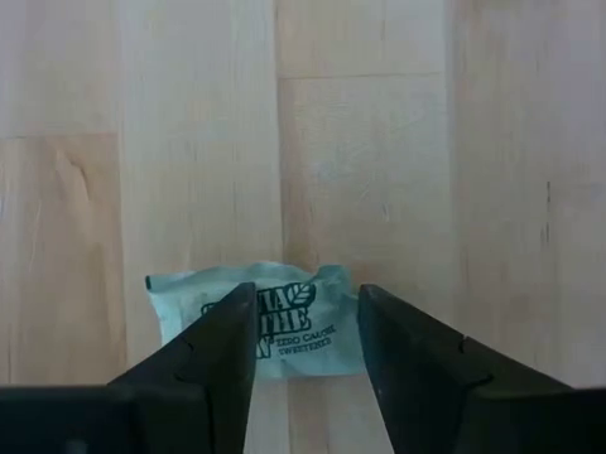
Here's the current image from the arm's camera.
Does the surface at 94,124 sit beyond the 200 mm mark from the camera?
nope
If I drew a straight line from the sachet seen at 265,331 to the surface at 82,368, how long would it be? Tell me briefly.
About 51 mm apart.
Estimate depth: the sachet seen at 265,331. Tell me briefly.
Maybe 105 mm.
